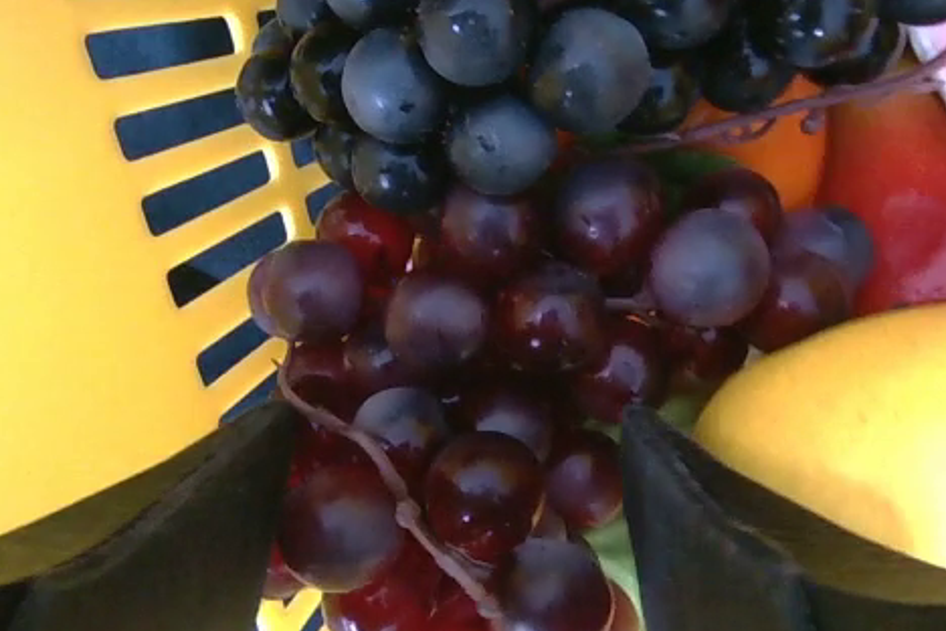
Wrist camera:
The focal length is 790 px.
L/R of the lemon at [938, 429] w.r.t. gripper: right
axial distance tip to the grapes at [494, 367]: 0.6 cm
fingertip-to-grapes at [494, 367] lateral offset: right: 0.8 cm
